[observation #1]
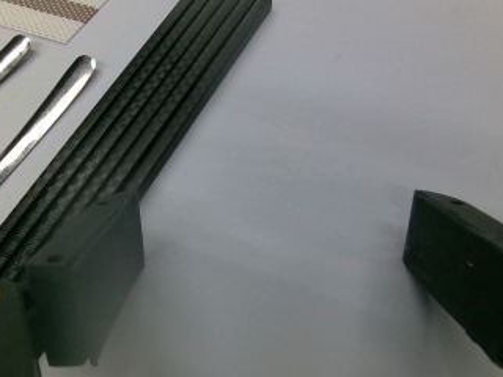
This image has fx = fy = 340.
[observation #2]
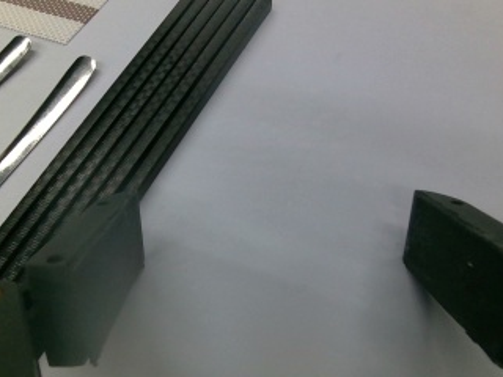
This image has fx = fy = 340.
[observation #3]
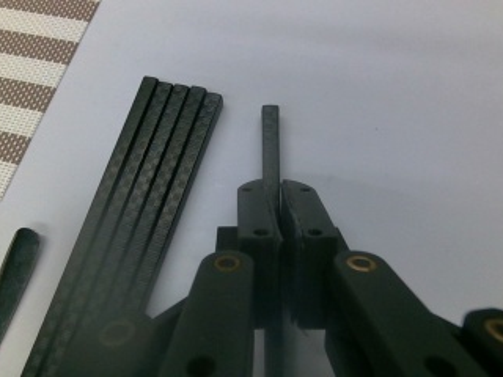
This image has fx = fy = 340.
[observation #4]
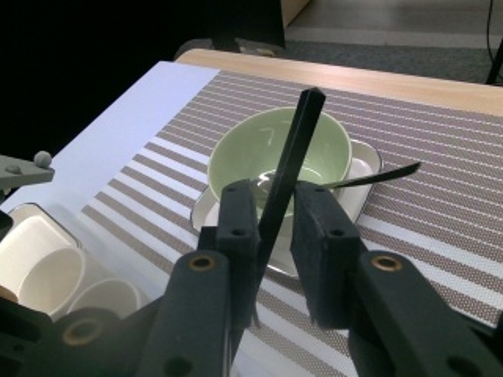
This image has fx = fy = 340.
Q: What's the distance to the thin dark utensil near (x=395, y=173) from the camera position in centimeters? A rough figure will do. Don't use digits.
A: twenty centimetres
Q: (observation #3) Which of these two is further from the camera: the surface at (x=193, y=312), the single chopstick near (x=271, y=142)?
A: the single chopstick near (x=271, y=142)
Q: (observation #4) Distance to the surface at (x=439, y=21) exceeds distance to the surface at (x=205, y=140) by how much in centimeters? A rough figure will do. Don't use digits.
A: one hundred seven centimetres
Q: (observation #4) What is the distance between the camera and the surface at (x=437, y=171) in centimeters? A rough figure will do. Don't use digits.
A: thirty-one centimetres
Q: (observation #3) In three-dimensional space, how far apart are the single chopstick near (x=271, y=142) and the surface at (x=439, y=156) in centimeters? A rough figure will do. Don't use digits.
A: six centimetres
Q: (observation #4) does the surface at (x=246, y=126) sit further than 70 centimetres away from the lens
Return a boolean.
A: false
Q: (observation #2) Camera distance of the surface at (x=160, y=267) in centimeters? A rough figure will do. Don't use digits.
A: ten centimetres
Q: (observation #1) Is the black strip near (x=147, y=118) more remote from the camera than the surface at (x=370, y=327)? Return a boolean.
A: true
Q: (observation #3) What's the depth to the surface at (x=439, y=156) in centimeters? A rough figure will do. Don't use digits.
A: twelve centimetres
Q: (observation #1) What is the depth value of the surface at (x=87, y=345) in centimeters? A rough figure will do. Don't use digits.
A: six centimetres
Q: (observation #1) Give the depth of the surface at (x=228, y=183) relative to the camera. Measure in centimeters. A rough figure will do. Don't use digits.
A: eleven centimetres
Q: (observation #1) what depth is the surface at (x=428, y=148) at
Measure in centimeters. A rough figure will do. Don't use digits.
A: twelve centimetres
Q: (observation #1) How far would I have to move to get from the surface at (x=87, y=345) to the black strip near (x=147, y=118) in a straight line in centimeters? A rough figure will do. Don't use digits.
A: eight centimetres
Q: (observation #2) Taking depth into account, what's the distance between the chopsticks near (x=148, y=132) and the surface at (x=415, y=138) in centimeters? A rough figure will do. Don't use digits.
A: nine centimetres
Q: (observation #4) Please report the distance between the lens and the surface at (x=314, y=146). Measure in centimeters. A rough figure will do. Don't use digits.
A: thirty-two centimetres
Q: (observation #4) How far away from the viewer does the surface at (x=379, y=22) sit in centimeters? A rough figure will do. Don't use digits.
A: one hundred sixty-two centimetres
